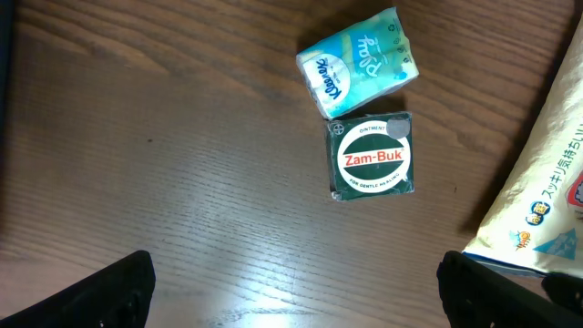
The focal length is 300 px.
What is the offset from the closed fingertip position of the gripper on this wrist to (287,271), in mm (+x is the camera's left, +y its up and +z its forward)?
(5, -62, 171)

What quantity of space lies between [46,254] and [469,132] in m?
0.378

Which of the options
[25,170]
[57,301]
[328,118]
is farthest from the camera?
[25,170]

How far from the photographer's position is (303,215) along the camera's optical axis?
0.257 meters

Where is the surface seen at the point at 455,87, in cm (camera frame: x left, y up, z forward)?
(-13.2, 6.3, 24.0)

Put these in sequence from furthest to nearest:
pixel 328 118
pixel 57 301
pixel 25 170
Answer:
1. pixel 25 170
2. pixel 328 118
3. pixel 57 301

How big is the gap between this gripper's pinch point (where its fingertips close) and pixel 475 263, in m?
0.054

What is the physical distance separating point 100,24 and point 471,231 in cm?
35.2

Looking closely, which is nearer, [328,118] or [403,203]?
[328,118]

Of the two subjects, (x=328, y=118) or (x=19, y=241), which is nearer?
(x=328, y=118)

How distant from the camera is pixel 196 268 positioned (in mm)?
263

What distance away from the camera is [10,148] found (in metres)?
0.236

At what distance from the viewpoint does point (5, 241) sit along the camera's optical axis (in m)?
0.251

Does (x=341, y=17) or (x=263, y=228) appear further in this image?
(x=263, y=228)

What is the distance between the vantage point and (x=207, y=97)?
0.767 ft

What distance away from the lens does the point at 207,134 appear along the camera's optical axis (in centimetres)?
24.0

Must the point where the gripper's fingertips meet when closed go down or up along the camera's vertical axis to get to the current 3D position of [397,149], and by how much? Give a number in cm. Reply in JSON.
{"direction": "up", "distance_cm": 4.5}

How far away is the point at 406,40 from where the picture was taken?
205 mm

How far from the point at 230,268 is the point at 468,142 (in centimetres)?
23.4

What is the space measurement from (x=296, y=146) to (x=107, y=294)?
0.601ft

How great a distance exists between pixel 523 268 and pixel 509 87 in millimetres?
158

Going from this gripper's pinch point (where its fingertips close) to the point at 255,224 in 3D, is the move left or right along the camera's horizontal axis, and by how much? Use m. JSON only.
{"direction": "left", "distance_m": 0.032}

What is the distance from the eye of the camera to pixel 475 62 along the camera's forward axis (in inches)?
9.30

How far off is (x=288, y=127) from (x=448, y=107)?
0.133 m

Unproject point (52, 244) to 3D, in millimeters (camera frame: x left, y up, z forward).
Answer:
(209, -69, 253)

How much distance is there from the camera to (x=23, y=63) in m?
0.224

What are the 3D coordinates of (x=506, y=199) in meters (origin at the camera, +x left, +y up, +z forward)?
(-0.183, -0.030, 0.252)
